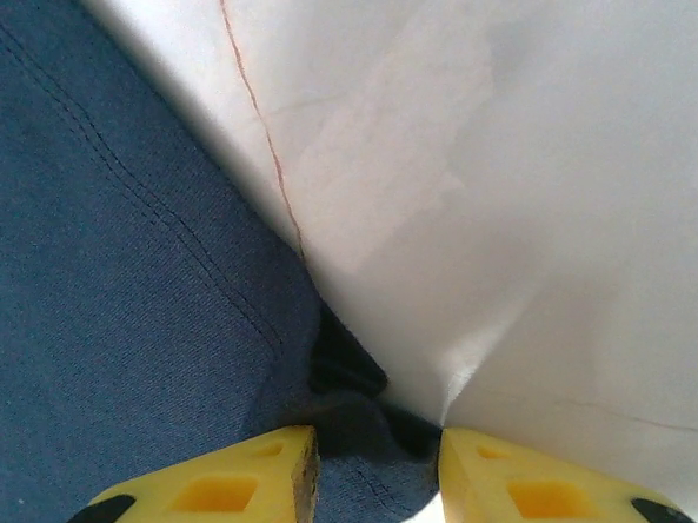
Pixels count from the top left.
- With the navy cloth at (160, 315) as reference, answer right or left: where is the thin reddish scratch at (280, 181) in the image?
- right
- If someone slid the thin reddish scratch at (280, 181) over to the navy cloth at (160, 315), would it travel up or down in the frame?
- down
